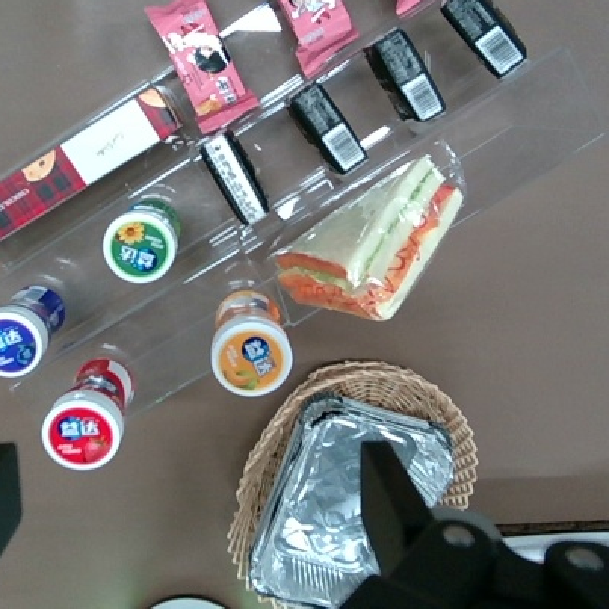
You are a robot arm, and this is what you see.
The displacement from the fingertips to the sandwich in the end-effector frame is 89 mm right, 19 mm up and 209 mm forward.
